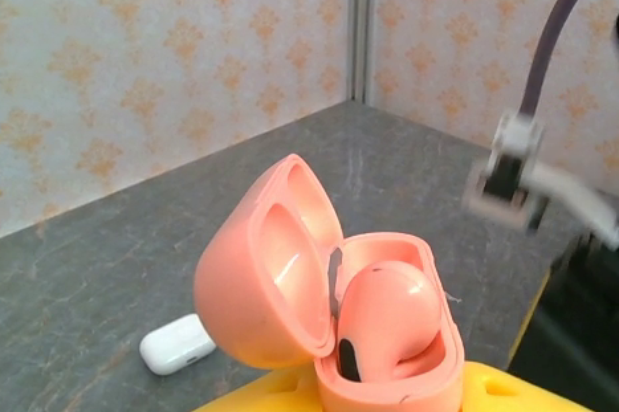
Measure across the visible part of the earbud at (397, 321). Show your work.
Actual size ≈ 1.4 cm
Edges: (338, 321), (439, 321)
Size in pixels = 439 - 338 = 101 px
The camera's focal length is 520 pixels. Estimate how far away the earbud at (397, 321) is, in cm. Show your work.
Depth = focal length * actual size / size in pixels = 520 * 1.4 / 101 = 7.2 cm
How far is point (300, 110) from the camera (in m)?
0.921
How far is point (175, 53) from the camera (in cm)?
69.1
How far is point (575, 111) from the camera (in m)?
0.781
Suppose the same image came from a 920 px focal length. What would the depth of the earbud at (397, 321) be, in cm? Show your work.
Depth = focal length * actual size / size in pixels = 920 * 1.4 / 101 = 12.8 cm
